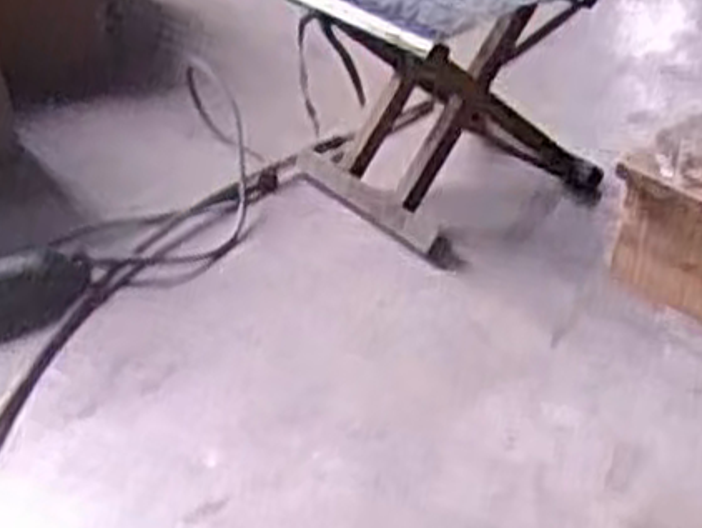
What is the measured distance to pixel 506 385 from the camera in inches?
47.17

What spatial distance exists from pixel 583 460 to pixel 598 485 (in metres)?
0.039

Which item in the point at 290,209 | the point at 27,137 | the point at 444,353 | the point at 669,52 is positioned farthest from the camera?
the point at 669,52

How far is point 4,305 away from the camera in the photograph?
137.8 cm

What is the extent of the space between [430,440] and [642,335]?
255 millimetres

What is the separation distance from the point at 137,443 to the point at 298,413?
14.9cm

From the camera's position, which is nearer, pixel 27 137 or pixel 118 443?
pixel 118 443

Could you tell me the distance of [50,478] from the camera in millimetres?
1176

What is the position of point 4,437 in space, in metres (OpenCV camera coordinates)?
(-0.326, 0.163, 1.254)

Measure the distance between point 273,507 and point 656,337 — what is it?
1.350ft

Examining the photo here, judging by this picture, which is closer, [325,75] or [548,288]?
[548,288]

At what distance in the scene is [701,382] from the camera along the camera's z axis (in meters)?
1.179

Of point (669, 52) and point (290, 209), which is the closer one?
point (290, 209)

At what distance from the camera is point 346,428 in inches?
47.23

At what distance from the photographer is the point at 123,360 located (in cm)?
133.8

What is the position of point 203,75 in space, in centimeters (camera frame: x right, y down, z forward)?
(-19.1, -24.4, 172.4)

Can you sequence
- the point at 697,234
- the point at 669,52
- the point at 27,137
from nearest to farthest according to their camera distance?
the point at 697,234, the point at 27,137, the point at 669,52

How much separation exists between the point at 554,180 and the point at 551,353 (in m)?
0.391

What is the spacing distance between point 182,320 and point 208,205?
0.194 metres

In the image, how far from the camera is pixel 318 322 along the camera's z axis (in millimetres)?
1383

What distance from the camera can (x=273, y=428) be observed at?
1.202m

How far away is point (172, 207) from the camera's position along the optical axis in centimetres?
157.4

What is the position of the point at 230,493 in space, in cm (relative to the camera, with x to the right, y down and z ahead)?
(-10.4, 19.8, 114.1)
